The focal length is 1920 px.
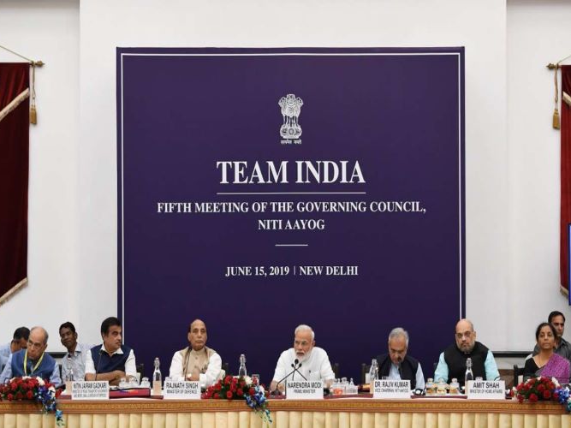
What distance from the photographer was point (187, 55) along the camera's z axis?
47.7ft

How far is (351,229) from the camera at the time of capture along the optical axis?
14.7 m

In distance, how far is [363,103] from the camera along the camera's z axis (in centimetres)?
1466

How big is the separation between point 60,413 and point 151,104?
14.2 feet

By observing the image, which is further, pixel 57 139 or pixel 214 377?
pixel 57 139

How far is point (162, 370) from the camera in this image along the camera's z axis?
48.3 ft

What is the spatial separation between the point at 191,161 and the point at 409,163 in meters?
1.66

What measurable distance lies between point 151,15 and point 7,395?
525 centimetres

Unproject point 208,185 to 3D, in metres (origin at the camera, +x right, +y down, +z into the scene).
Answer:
(-0.59, -0.22, 14.64)

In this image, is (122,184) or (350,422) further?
(122,184)

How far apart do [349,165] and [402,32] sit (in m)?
1.38

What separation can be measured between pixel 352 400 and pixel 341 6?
523cm

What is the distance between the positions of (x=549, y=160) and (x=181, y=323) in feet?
11.6

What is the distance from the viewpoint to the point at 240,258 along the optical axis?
576 inches

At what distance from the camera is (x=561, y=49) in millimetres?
15999

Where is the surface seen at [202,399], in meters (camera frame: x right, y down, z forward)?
(-0.47, 1.06, 10.97)

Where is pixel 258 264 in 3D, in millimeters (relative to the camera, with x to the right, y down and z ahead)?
(-203, 389, 14656)

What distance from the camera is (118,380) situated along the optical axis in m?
12.8

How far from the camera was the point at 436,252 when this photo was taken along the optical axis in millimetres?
14598

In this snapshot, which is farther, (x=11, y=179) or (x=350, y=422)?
(x=11, y=179)

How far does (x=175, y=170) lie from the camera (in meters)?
14.6
